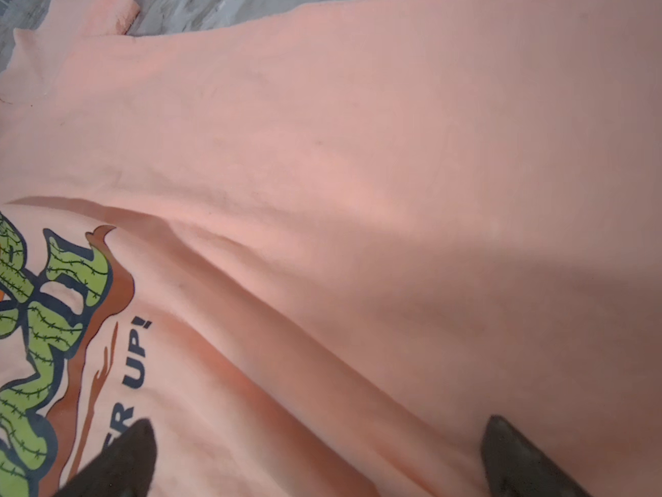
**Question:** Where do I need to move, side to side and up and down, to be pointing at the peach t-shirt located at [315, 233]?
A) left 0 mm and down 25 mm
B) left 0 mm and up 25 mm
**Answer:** B) left 0 mm and up 25 mm

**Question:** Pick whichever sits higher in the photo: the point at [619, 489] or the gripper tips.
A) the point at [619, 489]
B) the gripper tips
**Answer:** B) the gripper tips

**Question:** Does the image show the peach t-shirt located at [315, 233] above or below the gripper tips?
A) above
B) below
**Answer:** A) above

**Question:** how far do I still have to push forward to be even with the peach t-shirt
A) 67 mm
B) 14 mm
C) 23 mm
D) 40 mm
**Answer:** A) 67 mm

